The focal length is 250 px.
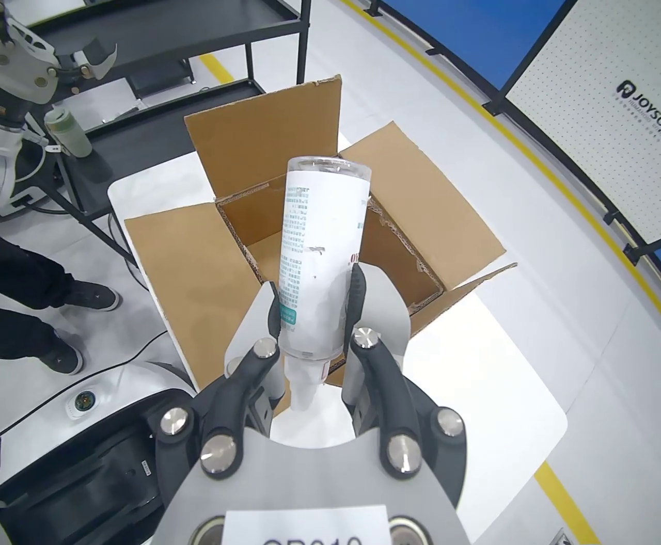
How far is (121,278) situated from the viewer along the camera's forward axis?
1.06 meters

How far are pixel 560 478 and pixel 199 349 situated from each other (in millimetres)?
1600

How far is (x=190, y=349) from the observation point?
268mm

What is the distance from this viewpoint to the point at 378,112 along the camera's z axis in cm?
169.5

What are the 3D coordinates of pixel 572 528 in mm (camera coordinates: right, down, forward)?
(1073, 1100, 935)

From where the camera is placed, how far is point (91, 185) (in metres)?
0.72

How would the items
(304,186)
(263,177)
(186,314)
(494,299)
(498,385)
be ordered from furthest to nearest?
(494,299), (498,385), (263,177), (186,314), (304,186)

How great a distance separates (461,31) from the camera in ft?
5.86

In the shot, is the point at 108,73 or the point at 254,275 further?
the point at 108,73

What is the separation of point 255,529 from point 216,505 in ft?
0.03

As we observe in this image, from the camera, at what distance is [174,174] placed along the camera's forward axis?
1.856 feet

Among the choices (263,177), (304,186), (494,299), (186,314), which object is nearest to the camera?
(304,186)

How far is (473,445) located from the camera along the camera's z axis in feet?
1.48

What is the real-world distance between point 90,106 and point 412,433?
6.611 feet

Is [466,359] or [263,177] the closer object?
[263,177]

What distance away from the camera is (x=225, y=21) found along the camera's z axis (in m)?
0.57

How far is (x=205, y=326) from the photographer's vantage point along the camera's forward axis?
0.28 m

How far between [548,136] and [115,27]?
8.294 feet

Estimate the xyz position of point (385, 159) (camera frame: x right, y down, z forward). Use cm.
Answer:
(10.3, -20.2, 43.4)

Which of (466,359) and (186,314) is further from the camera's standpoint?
(466,359)

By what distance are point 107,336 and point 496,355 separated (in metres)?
1.33

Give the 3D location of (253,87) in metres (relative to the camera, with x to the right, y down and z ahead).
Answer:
(-0.290, -0.730, 0.932)

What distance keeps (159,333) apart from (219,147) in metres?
0.97
